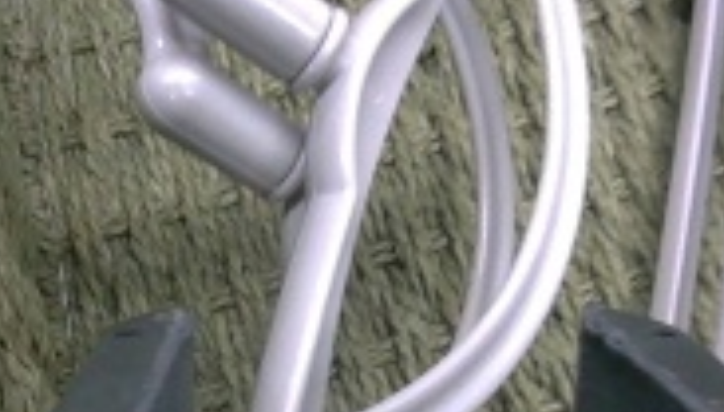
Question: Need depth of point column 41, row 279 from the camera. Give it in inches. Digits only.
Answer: 7.7

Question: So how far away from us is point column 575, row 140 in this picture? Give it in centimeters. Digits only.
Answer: 13.9

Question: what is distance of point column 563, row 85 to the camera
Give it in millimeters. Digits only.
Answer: 140

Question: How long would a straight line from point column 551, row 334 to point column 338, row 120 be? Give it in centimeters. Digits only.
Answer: 9.9

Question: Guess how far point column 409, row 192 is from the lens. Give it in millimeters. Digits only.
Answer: 214

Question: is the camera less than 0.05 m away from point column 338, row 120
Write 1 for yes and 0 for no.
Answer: 0

